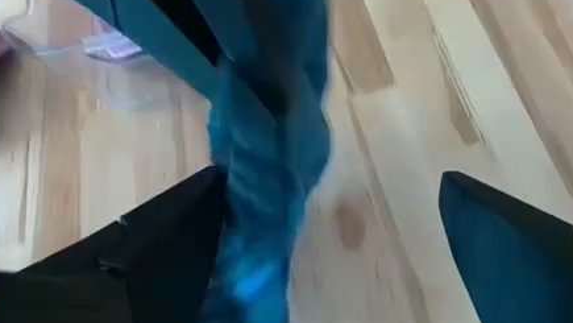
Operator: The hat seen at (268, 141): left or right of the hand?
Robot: Left
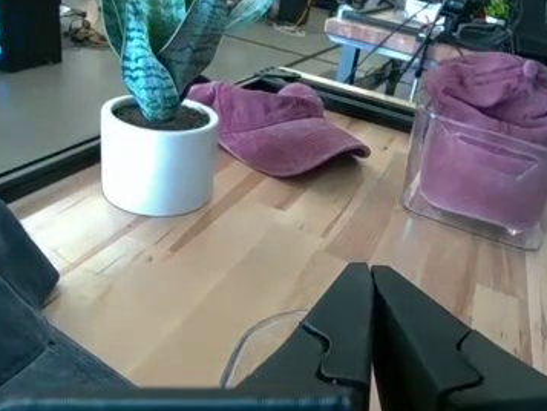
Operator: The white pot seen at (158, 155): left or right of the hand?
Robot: Left
